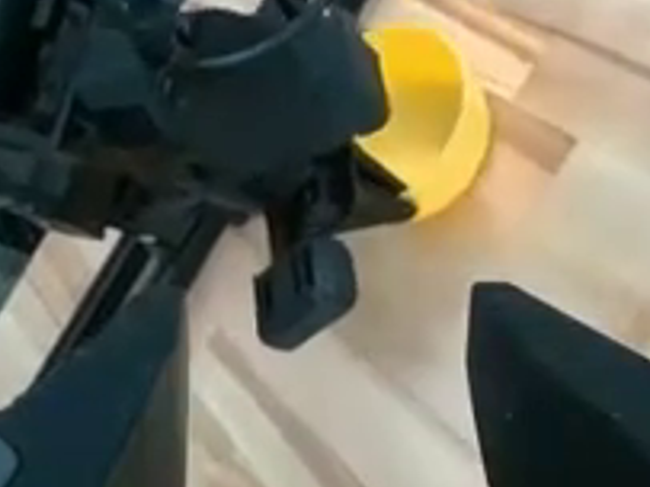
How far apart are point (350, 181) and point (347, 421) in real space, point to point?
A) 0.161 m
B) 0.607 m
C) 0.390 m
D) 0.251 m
A) 0.161 m
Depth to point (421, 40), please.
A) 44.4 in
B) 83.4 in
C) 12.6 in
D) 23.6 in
D) 23.6 in
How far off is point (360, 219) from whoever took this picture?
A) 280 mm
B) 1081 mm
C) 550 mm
C) 550 mm
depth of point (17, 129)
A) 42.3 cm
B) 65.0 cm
A) 42.3 cm
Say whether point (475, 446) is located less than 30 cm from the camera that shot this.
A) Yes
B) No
B) No
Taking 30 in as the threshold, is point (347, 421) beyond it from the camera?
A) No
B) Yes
A) No
